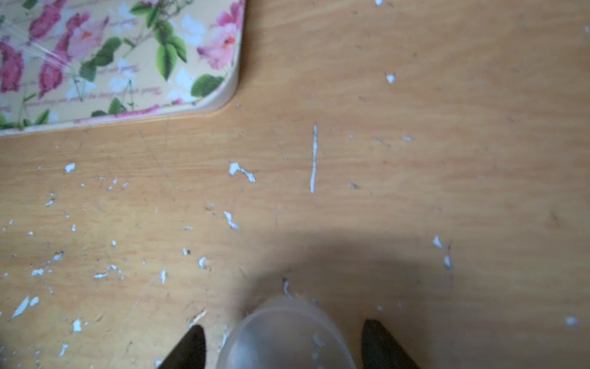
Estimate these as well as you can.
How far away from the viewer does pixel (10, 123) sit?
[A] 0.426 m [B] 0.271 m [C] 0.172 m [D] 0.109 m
C
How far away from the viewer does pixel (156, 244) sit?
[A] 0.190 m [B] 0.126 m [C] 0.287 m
B
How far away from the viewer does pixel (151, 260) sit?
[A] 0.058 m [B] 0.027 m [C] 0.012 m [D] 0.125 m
D
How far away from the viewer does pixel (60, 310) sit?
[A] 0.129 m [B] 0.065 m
A
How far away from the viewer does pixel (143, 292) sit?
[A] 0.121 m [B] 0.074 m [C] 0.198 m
A
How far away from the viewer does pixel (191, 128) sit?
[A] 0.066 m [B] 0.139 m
B
